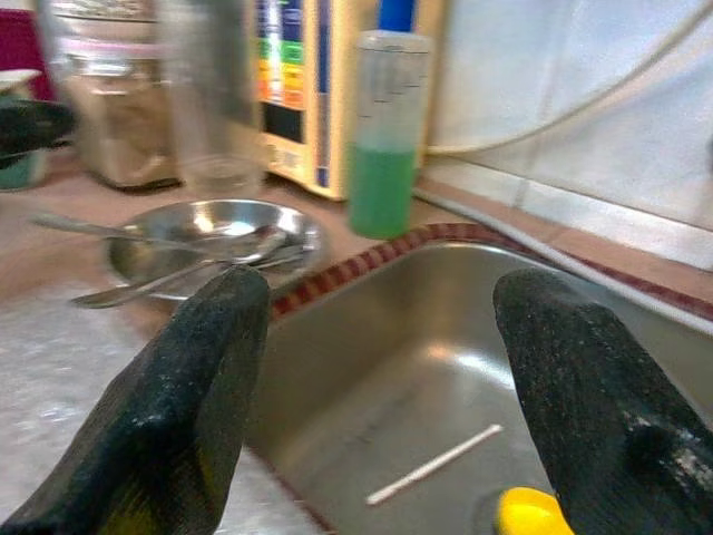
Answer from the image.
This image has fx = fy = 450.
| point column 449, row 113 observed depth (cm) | 52.0 |
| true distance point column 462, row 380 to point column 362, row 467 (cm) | 14.3 |
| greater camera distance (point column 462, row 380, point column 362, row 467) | point column 462, row 380 |
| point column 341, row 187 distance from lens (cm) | 43.2 |
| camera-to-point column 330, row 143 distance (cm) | 41.6 |
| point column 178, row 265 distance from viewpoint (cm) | 35.4 |
